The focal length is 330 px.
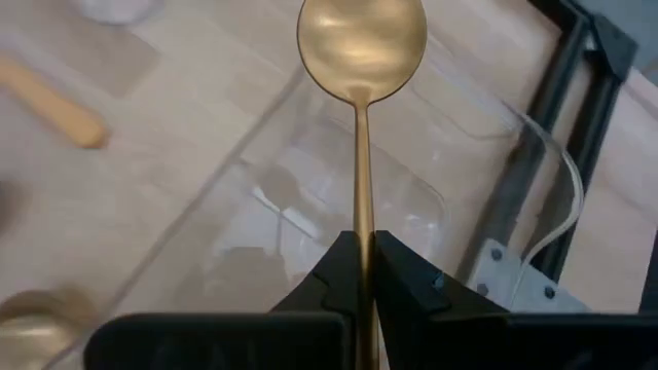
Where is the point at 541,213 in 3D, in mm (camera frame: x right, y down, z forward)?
(184, 26, 291)

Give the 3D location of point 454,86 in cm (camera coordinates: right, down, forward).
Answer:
(11.6, -9.3, 31.6)

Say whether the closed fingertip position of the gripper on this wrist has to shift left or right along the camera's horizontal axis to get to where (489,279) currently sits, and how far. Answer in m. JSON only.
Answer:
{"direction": "right", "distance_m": 0.110}

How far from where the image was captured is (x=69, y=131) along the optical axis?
21.6 centimetres

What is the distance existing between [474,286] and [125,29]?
0.32 m

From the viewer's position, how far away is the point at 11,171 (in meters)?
0.21

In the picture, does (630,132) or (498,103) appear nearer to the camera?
(498,103)

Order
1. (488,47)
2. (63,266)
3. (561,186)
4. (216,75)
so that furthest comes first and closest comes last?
(488,47) → (561,186) → (216,75) → (63,266)

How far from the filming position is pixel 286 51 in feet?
0.90

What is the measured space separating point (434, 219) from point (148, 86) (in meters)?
0.24

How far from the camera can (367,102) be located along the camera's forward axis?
130 millimetres

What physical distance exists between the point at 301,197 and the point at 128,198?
118 millimetres

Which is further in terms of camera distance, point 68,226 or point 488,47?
point 488,47

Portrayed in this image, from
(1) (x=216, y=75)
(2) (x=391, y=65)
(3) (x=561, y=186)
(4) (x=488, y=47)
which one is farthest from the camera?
(4) (x=488, y=47)

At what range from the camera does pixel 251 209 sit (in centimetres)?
24.1

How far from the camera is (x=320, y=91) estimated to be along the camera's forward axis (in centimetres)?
27.6

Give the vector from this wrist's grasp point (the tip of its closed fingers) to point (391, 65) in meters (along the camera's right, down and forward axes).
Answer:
(0.013, -0.066, 0.023)

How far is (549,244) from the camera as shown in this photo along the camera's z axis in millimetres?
282

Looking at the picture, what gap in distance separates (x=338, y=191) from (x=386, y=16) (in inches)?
5.88

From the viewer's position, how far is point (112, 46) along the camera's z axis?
0.24 m

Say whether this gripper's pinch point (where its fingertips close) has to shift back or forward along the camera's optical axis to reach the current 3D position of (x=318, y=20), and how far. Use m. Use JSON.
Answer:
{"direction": "forward", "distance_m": 0.023}

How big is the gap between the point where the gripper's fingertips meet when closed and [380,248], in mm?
19

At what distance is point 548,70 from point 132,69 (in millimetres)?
396

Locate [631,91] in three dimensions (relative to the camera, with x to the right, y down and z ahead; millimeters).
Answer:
(331, -102, 365)

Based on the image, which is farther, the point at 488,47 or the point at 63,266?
the point at 488,47

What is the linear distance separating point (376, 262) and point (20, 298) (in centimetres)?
22.8

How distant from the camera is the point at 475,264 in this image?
0.843ft
